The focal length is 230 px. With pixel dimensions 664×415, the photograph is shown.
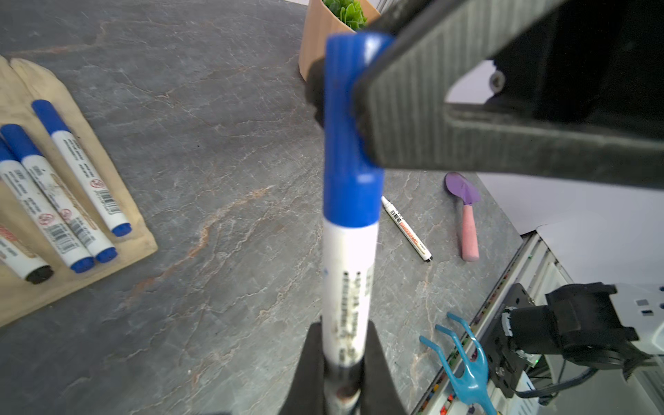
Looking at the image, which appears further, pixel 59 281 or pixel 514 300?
pixel 514 300

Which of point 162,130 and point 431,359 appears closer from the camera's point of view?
point 162,130

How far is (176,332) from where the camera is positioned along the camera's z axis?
0.664 ft

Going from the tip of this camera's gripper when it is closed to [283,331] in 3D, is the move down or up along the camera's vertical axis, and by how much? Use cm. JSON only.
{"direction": "down", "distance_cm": 7.2}

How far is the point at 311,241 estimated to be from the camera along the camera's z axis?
298mm

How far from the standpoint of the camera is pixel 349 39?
0.037 meters

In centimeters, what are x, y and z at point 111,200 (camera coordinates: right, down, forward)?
(-20.0, -0.3, 20.6)

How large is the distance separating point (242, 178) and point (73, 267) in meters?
0.160

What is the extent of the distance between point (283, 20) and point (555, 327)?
67.5 centimetres

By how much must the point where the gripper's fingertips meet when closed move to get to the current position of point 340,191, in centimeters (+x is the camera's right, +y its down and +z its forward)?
(0.2, -5.3, -4.7)

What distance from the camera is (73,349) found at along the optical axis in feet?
0.569

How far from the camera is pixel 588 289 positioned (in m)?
0.299

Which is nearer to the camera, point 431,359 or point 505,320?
point 431,359

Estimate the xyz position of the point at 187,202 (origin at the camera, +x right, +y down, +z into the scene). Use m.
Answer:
(-0.160, -0.002, 0.251)

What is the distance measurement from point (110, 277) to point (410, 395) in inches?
12.73

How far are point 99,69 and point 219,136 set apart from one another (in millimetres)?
142

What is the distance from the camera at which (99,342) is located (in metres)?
0.180

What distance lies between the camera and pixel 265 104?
0.361m

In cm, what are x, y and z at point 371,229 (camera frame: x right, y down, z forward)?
(0.8, 0.5, 5.1)

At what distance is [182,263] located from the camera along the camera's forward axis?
22.6 cm

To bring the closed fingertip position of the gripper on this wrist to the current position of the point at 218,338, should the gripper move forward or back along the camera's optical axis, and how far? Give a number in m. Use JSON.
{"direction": "forward", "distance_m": 0.120}

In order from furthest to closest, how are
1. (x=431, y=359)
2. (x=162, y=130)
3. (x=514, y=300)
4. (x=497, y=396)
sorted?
(x=514, y=300), (x=497, y=396), (x=431, y=359), (x=162, y=130)

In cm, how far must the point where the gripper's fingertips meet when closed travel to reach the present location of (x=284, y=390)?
17.6

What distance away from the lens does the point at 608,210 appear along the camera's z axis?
19.42 inches

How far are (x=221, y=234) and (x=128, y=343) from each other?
0.354 ft

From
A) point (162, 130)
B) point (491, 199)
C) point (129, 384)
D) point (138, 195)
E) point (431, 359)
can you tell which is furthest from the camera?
point (491, 199)

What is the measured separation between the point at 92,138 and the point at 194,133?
0.297 ft
